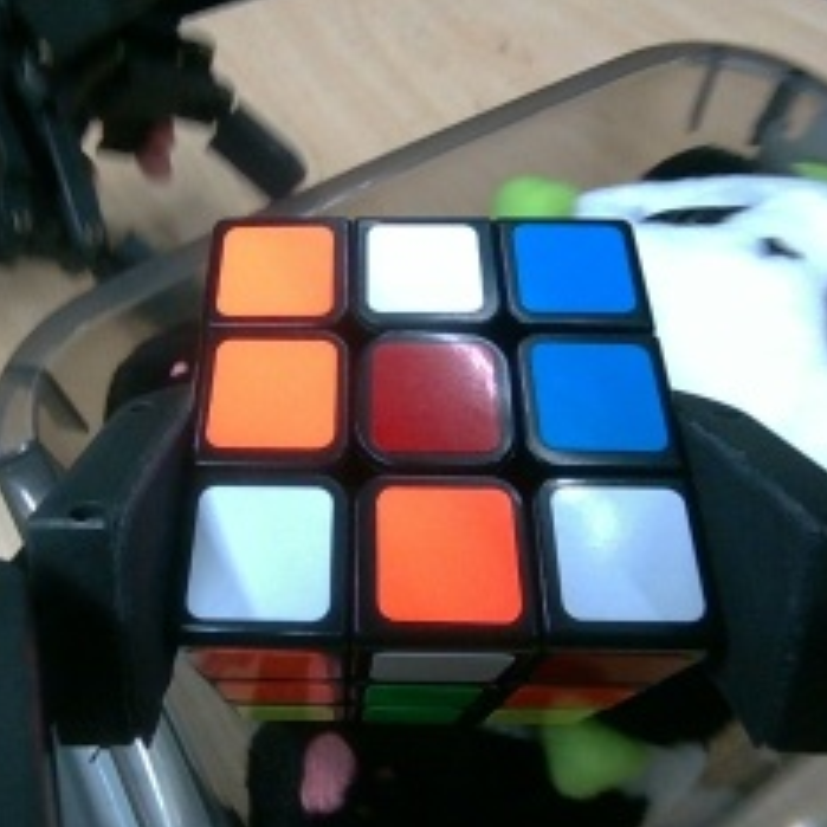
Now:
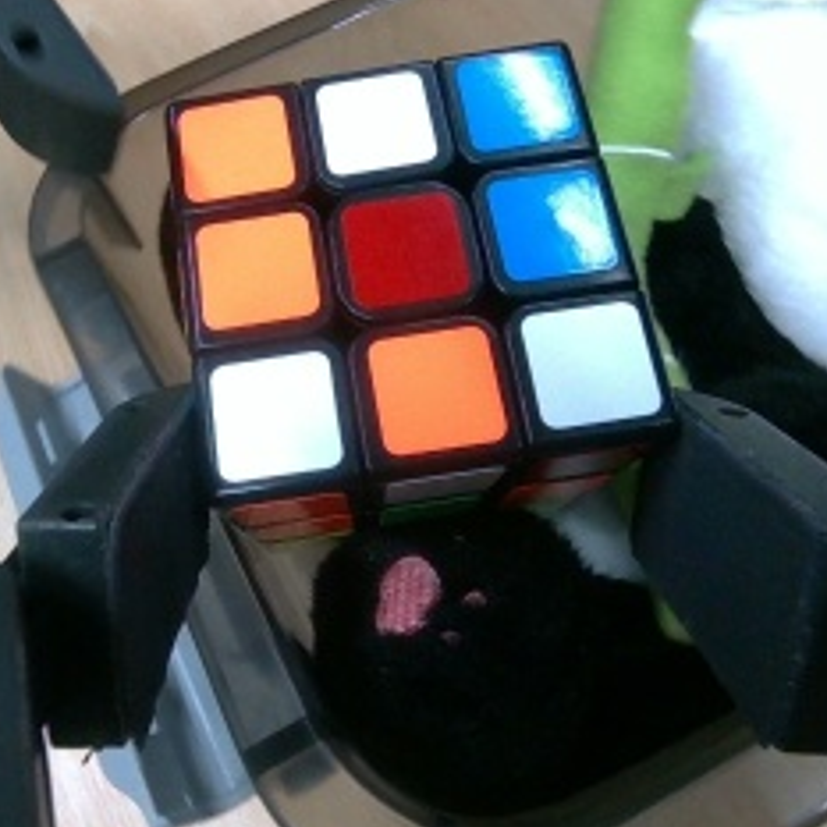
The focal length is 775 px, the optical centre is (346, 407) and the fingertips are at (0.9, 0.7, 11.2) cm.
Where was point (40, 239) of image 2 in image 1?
out of view
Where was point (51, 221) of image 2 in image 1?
[7, 423]
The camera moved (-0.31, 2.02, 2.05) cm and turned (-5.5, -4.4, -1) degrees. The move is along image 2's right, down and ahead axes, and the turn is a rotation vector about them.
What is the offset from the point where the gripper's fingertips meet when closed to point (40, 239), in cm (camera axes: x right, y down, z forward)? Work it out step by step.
In image 1: out of view, so can't triangulate
Depth ≈ 14.3 cm
Right of the camera = (x - centre x) · depth / focal length = (40 - 346) · 14.3 / 775 = -5.6 cm
Down from the camera = (y - centre y) · depth / focal length = (239 - 407) · 14.3 / 775 = -3.1 cm
Offset = (right, down, depth) - fingertips = (-5.6, -3.1, 14.3) - (0.9, 0.7, 11.2) = (-6.5, -3.8, 3.1) cm
Between the fingers? no
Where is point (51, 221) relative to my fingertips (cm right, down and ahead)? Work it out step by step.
In image 1: (7, 423)
Lens distortion: small
With the camera's turn undone = (7, 423) rotated by (5.5, 4.4, 1) degrees = (75, 344)
Disparity in y = 344 - 221 = 123 px
Pixels from centre = 344 - 407 = -63 px
Depth = (focal length · move down - pixels from centre · move ahead) / disparity = (775 · 2.02 - (-63) · 2.05) / 123 = (1565.5 - (-129.15)) / 123 = 1694.65 / 123 = 13.8 cm
Right of the camera = (x - centre x) · depth / focal length = (51 - 346) · 13.8 / 775 = -5.3 cm
Down from the camera = (y - centre y) · depth / focal length = (221 - 407) · 13.8 / 775 = -3.3 cm
Offset = (right, down, depth) - fingertips = (-5.3, -3.3, 13.8) - (0.9, 0.7, 11.2) = (-6.2, -4.0, 2.6) cm
Between the fingers? no
